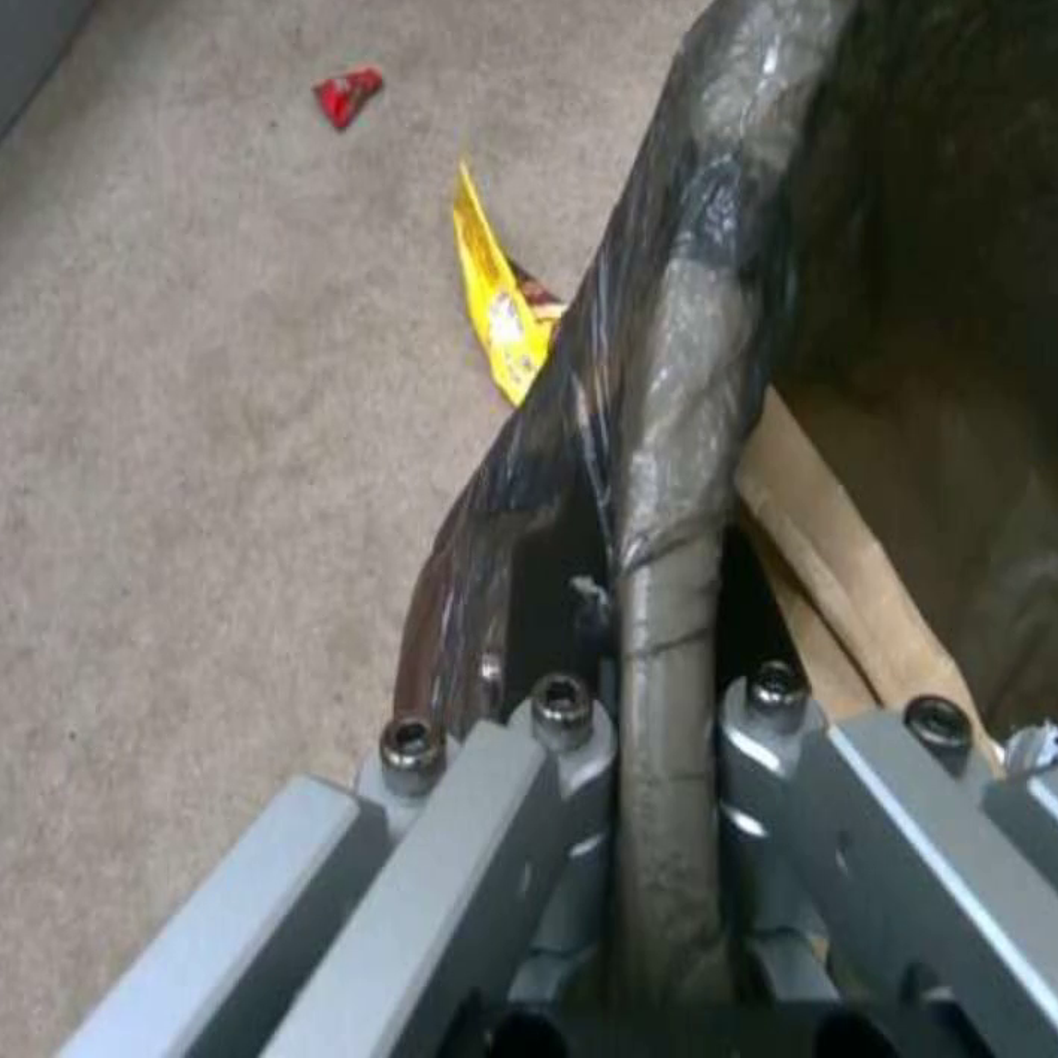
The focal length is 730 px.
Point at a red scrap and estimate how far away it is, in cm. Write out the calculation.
Pixel: (343, 93)
Endpoints: (324, 113), (369, 67)
Size in the image = √((369 − 324)² + (113 − 67)²) = 64 px
Physical size ≈ 6.2 cm
Distance = focal length × physical size / size in the image = 730 × 6.2 / 64 = 70.7 cm
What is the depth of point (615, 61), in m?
0.724
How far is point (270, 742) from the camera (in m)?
0.398
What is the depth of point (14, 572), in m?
0.445
